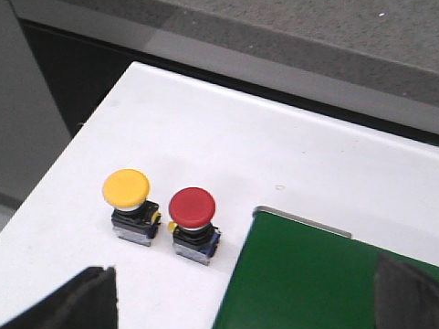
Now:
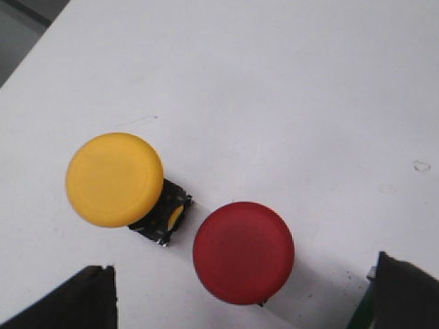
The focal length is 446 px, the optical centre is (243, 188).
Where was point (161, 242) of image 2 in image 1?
[147, 238]
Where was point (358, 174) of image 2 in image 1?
[248, 195]
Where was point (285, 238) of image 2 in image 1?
[210, 198]
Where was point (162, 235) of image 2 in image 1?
[149, 226]
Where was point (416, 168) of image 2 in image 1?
[277, 188]
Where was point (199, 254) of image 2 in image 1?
[171, 210]
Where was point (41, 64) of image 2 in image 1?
[63, 168]
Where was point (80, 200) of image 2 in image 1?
[111, 198]
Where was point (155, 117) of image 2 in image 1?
hidden
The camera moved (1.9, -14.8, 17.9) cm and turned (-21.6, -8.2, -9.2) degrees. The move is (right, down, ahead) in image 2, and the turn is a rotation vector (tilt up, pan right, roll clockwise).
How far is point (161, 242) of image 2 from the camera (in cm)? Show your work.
In image 1: (147, 238)
Lens distortion: small
With the camera's turn undone = (147, 238) rotated by (21.6, 8.2, 9.2) degrees = (218, 57)
Disparity in y = 57 − 242 = -185 px
Pixels from centre = 57 − 188 = -131 px
Depth = (focal length × move down − pixels from centre × move ahead) / disparity = (446 × (-14.8) − (-131) × 17.9) / (-185) = (-6600.8 − (-2344.9)) / (-185) = -4255.9 / (-185) = 23.0 cm
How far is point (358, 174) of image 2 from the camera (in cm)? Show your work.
In image 1: (248, 195)
Lens distortion: small
With the camera's turn undone = (248, 195) rotated by (21.6, 8.2, 9.2) degrees = (329, 25)
Disparity in y = 25 − 174 = -149 px
Pixels from centre = 25 − 188 = -163 px
Depth = (focal length × move down − pixels from centre × move ahead) / disparity = (446 × (-14.8) − (-163) × 17.9) / (-149) = (-6600.8 − (-2917.7)) / (-149) = -3683.1 / (-149) = 24.7 cm
